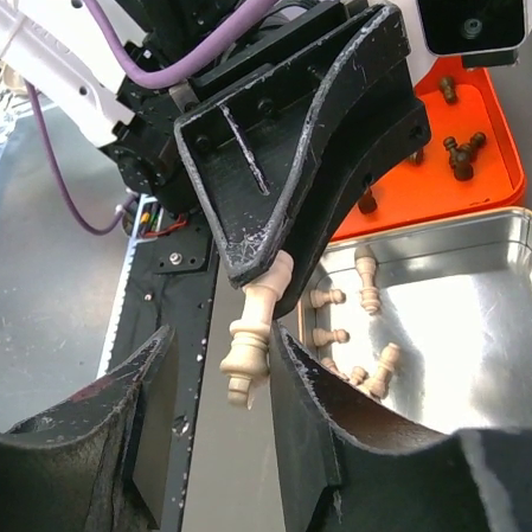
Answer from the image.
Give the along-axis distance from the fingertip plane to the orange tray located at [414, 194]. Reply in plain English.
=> I'd say 25.4 cm.
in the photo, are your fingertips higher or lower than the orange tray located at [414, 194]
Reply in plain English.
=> The fingertips are lower in the photo.
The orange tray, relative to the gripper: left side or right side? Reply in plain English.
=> Confirmed: right.
